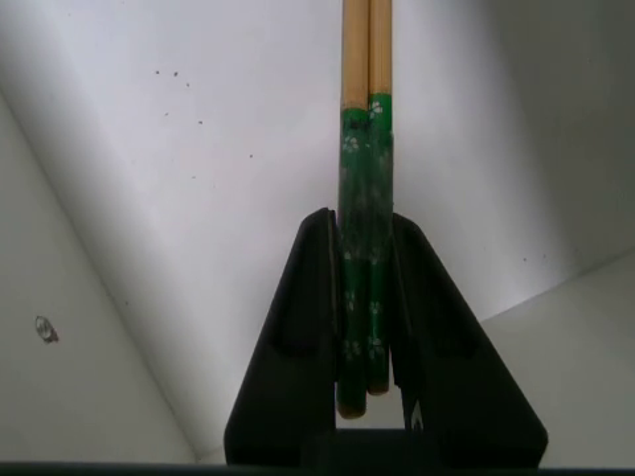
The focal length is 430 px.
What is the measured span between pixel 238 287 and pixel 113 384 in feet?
0.24

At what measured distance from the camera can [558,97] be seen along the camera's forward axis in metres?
0.23

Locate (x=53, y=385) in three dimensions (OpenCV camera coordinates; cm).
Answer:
(-9.3, 5.2, 15.3)

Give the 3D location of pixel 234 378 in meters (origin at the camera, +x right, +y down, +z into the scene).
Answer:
(-0.044, 0.076, 0.232)

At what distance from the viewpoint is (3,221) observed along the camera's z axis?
0.16m

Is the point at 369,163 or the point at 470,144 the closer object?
the point at 369,163

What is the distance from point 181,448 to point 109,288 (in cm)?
9.1

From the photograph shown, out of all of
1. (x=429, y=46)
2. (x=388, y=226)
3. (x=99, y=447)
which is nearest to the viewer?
(x=388, y=226)

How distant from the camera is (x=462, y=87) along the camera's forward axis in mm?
222

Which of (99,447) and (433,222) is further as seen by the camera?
(433,222)

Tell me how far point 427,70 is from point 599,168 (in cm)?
11.2

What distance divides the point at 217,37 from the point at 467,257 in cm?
17.2

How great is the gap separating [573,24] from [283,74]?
157 millimetres

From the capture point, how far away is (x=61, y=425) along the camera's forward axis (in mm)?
148

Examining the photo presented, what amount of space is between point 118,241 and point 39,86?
8.2cm

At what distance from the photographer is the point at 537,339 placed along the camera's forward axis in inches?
7.97

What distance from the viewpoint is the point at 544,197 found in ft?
0.76

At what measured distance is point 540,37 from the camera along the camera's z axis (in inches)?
8.75

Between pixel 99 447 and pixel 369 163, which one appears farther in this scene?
pixel 99 447

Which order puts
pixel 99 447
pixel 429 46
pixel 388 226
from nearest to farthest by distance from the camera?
pixel 388 226
pixel 99 447
pixel 429 46

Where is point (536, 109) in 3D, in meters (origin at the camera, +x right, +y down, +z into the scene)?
(0.118, -0.070, 0.227)

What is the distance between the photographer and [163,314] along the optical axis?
0.735 feet

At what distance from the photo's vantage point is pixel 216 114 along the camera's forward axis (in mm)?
214
